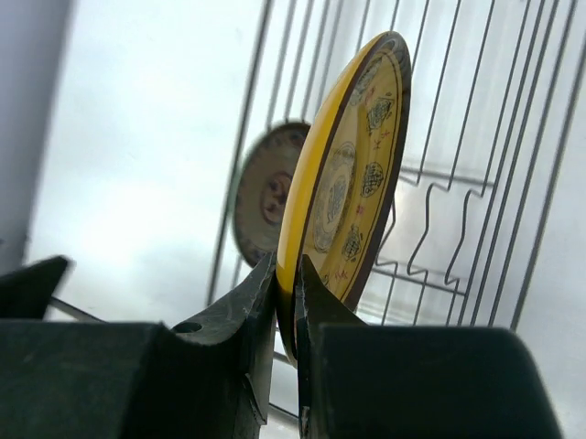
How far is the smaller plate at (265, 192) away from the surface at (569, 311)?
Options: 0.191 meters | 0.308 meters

0.308 meters

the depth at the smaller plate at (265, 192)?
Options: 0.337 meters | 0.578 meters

0.337 meters

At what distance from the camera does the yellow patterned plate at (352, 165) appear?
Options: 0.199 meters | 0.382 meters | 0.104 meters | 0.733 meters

0.199 meters

